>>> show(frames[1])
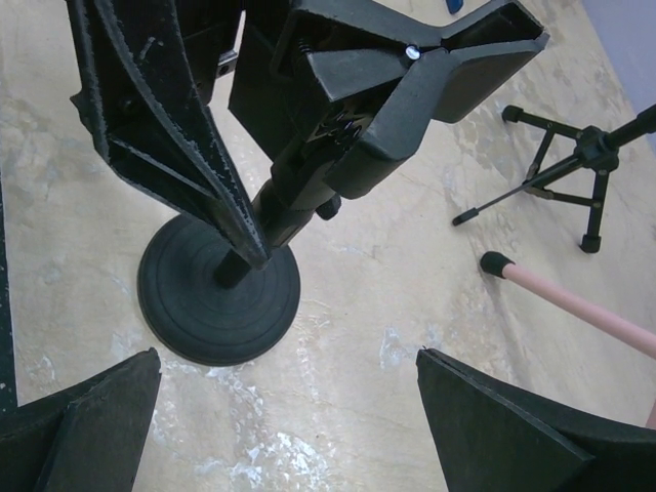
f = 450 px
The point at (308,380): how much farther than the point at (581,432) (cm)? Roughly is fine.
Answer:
About 23 centimeters.
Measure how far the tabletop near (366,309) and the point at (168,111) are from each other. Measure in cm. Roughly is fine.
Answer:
About 24 centimeters.
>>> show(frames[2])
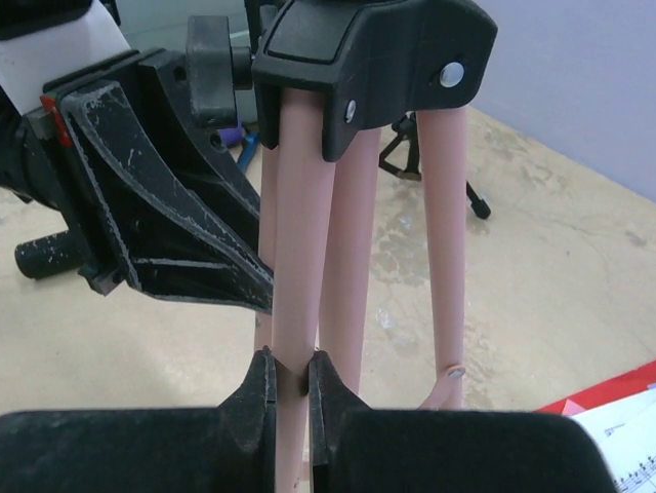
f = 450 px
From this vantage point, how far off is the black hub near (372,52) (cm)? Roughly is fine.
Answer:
About 9 centimeters.
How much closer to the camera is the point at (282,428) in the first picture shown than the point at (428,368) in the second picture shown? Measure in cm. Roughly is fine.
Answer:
10 centimeters.
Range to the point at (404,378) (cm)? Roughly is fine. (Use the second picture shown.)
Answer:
About 38 centimeters.
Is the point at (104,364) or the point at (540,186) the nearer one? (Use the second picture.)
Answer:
The point at (104,364).
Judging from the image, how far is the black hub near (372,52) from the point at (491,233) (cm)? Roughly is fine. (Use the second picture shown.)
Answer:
About 43 centimeters.
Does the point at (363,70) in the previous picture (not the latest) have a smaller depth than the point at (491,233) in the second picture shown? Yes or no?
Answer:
Yes.
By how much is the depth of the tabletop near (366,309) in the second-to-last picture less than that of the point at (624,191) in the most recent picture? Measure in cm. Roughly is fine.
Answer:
19 centimeters.
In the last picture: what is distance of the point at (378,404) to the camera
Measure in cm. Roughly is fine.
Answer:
About 37 centimeters.
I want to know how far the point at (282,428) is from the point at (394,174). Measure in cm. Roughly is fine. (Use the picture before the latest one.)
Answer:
About 23 centimeters.
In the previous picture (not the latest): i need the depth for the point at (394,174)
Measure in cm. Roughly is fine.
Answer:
About 40 centimeters.
